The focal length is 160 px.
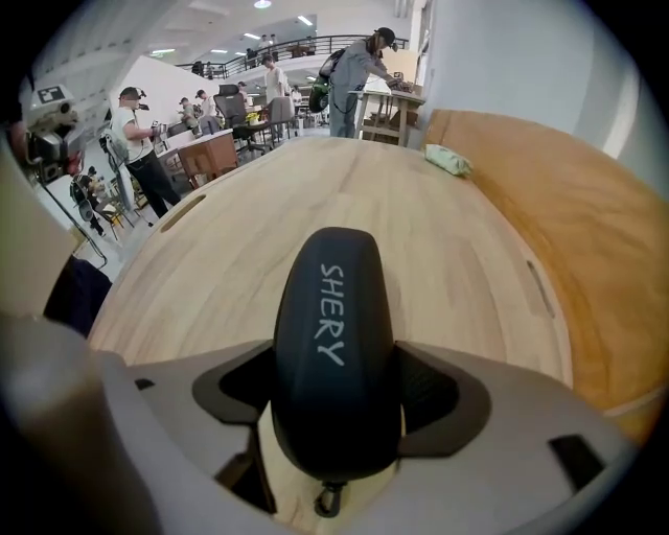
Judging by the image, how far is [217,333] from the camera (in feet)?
0.348

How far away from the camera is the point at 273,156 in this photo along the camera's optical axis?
0.408m

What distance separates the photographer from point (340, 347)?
0.083 meters

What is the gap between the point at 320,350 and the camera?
3.19 inches

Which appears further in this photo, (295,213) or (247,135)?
(247,135)

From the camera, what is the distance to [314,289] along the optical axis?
10.2 centimetres

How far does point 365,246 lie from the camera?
0.126 metres

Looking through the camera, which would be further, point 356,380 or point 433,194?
point 433,194

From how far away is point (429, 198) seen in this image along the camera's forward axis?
10.44 inches

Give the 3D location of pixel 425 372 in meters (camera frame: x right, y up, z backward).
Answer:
(0.048, -0.057, -0.067)

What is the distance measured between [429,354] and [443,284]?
97 mm

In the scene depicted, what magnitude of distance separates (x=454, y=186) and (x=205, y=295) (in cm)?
53.2

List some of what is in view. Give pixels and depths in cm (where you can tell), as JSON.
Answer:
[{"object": "wooden table", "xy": [208, 251], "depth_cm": 16.1}, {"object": "glasses case", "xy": [336, 355]}]

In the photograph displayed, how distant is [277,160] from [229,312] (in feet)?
1.381

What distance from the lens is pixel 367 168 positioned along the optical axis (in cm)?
33.9

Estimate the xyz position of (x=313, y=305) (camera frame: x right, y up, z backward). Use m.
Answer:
(-0.014, -0.026, -0.097)

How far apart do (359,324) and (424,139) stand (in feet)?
4.511
